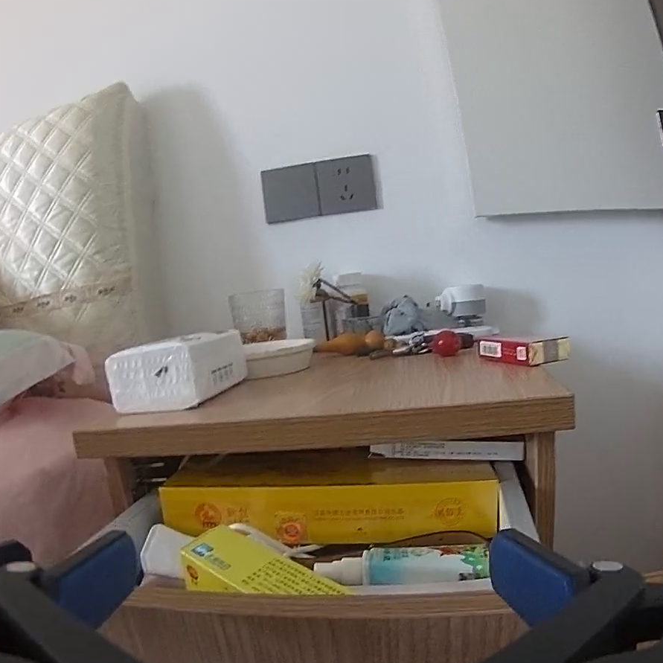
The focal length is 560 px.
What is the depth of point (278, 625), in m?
0.20
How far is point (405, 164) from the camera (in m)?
0.75
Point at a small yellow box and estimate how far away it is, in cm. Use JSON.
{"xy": [260, 564], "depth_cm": 32.1}
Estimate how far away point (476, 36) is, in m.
0.66
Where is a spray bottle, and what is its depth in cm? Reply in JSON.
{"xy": [408, 564], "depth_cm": 37.5}
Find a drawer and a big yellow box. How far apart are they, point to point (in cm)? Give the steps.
Drawer: at (305, 635), depth ≈ 19.6 cm
Big yellow box: at (330, 504), depth ≈ 42.3 cm
Gap in the image plane ≈ 1.9 cm
Depth gap = 42.3 − 19.6 = 22.7 cm
Straight-line distance = √(gap in the image plane² + depth gap²) = √(1.9² + 22.7²) = 22.8 cm
